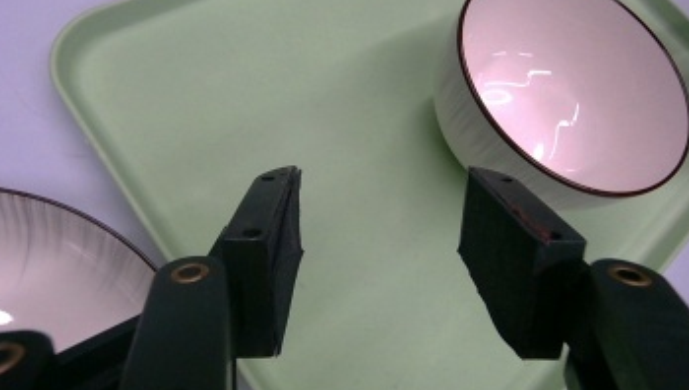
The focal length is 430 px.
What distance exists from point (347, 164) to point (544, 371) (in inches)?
5.29

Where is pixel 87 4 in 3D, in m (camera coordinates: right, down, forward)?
(-0.127, -0.094, 0.206)

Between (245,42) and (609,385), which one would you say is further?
(245,42)

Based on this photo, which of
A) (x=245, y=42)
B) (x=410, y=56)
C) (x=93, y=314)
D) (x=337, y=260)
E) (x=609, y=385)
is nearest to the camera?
(x=609, y=385)

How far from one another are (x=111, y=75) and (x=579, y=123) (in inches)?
9.12

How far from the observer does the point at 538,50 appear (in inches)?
8.84

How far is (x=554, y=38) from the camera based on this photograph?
0.221 metres

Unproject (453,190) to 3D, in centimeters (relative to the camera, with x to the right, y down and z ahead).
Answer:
(5.7, -0.3, 22.3)

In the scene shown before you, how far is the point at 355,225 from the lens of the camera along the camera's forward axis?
20.3 cm

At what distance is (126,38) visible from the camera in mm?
205

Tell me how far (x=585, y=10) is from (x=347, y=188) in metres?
0.149

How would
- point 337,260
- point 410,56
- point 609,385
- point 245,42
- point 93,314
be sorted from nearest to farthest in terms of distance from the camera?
point 609,385
point 93,314
point 337,260
point 245,42
point 410,56

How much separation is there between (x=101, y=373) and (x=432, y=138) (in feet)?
0.637

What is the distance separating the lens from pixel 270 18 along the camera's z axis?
0.230 m

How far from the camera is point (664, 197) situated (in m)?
0.260

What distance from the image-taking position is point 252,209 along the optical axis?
0.085 m

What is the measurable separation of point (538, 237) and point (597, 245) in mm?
192

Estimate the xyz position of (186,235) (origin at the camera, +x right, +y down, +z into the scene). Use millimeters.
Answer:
(-67, 17, 182)

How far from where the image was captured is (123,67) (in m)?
0.199

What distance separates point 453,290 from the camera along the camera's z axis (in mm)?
204

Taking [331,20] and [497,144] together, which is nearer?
[497,144]

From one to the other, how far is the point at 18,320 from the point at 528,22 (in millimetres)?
260

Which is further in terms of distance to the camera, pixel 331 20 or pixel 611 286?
pixel 331 20
